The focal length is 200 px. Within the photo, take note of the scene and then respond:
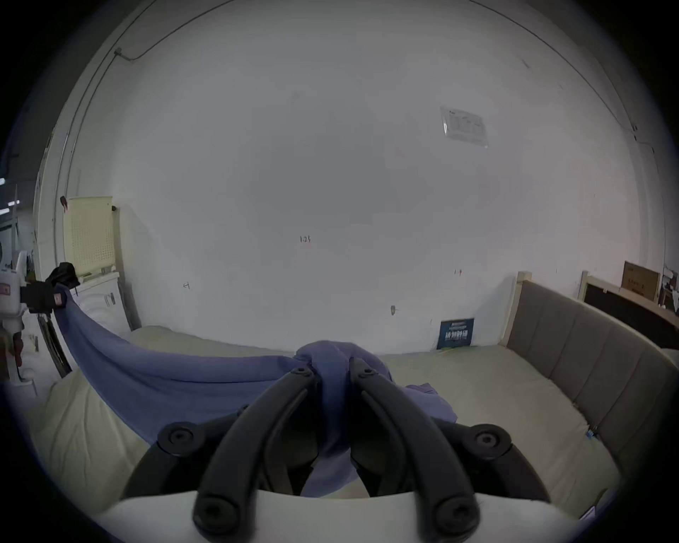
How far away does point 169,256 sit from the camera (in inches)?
30.69

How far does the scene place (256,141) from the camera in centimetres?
65.4

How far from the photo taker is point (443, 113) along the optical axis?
592 mm

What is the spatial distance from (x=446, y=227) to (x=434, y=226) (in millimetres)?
49

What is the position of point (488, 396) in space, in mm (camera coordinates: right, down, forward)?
(463, 386, 431)

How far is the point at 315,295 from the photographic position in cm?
77.5

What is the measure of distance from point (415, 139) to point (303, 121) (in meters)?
0.440

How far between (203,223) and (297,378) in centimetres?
90.9

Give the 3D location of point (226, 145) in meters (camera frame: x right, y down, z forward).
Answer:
(-0.485, -0.540, 0.658)

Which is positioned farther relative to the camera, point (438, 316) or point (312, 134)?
point (438, 316)

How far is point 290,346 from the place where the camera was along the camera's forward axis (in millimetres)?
826

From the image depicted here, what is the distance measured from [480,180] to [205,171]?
3.840 ft

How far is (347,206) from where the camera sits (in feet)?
2.300

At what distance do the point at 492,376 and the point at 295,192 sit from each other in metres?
0.985

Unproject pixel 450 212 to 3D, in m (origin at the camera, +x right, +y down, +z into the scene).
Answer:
(0.430, -0.232, 0.683)

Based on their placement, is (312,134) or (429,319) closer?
(312,134)

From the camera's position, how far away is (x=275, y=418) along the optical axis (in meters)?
0.054

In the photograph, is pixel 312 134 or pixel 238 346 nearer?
pixel 312 134

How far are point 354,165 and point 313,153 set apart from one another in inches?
6.43

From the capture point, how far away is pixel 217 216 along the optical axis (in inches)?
28.62

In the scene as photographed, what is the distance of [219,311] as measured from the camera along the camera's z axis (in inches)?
32.17
